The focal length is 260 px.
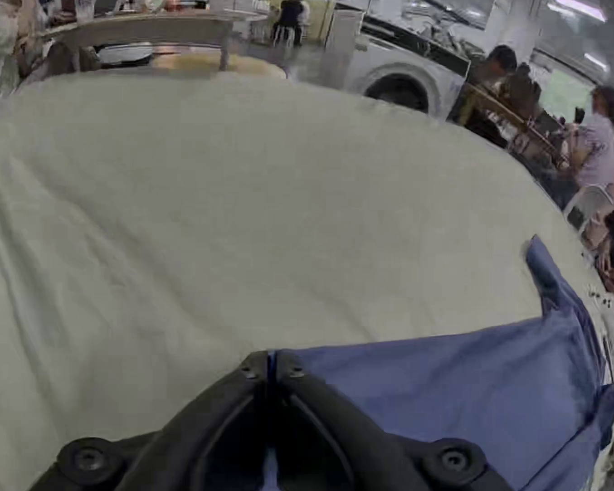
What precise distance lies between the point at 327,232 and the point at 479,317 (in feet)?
0.660

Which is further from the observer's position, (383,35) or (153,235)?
(383,35)

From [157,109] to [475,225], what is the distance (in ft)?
1.908

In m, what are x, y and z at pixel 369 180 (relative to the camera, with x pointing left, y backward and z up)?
(-0.091, -0.361, 0.093)

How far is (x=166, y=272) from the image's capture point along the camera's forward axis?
0.185 m

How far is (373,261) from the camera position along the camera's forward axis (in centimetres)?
25.8

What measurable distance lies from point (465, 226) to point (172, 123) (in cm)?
48.8

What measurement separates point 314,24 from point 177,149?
707.1cm

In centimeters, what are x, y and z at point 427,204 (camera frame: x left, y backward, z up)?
(-18.3, -36.6, 6.0)

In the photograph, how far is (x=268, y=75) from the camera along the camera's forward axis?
1.187 meters

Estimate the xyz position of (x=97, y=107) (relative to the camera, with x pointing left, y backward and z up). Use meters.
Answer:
(0.389, -0.332, 0.267)

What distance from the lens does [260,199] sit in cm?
27.2

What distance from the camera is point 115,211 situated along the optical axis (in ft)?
0.668

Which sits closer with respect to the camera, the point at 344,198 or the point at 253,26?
the point at 344,198

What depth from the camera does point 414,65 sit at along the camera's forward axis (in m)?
0.901

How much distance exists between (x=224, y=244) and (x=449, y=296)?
23.9cm

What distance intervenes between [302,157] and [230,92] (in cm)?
30.7

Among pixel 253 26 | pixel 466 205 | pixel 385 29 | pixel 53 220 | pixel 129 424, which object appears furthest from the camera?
pixel 253 26

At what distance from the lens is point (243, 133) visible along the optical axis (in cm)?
36.4

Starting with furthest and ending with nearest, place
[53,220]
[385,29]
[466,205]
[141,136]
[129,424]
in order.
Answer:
[385,29] > [466,205] > [141,136] > [53,220] > [129,424]

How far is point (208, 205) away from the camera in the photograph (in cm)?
24.4

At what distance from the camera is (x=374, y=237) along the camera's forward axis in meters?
0.281

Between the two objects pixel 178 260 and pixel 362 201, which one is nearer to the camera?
pixel 178 260
